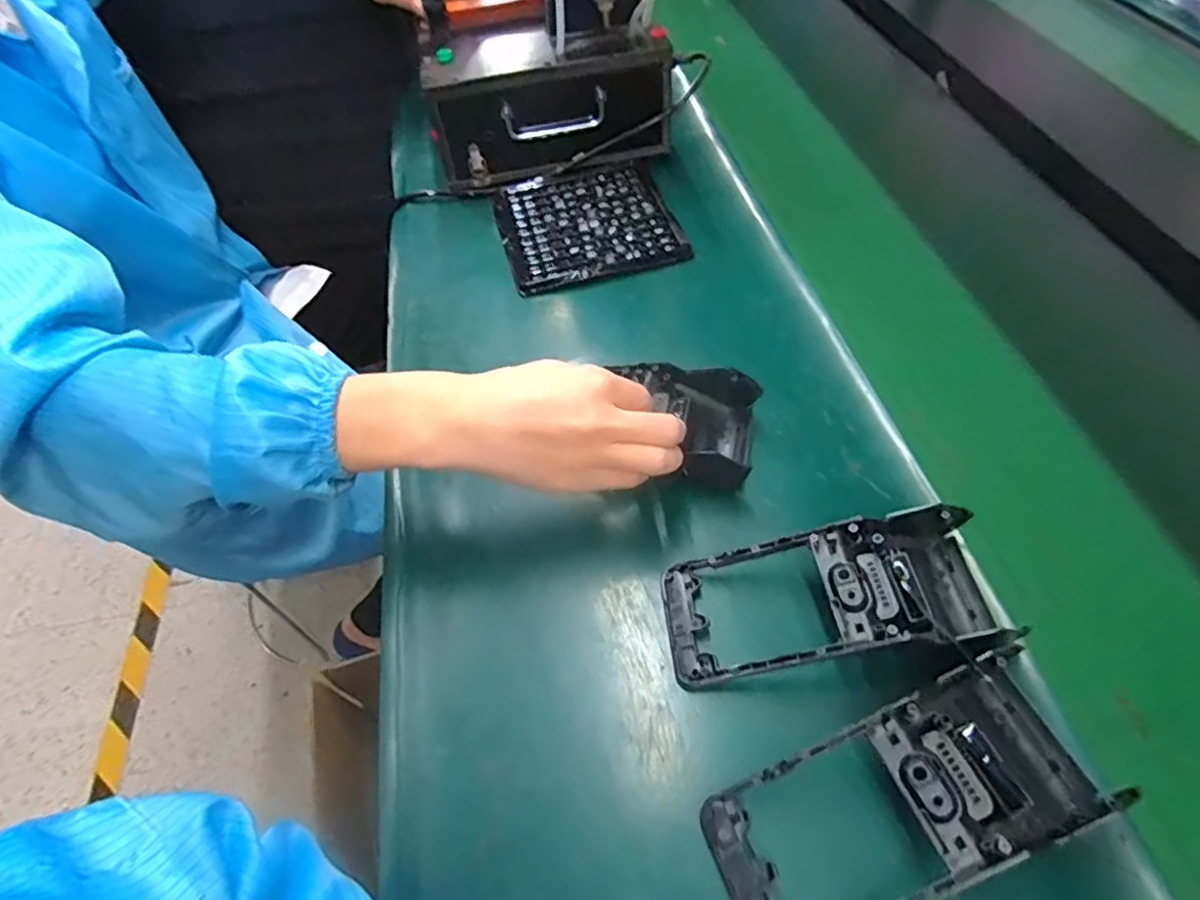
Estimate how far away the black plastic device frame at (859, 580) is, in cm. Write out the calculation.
Edge pixels: (667, 629), (973, 575)
Real size ≈ 17.6 cm
Size in the image = √((973 − 667)² + (629 − 575)²) = 311 px
Focal length ≈ 630 px
Distance = focal length × real size / size in the image = 630 × 17.6 / 311 = 35.7 cm
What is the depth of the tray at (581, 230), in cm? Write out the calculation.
Edge pixels: (502, 245), (668, 210)
Real size ≈ 16.4 cm
Size in the image = √((668 − 502)² + (245 − 210)²) = 170 px
Distance = focal length × real size / size in the image = 630 × 16.4 / 170 = 60.8 cm
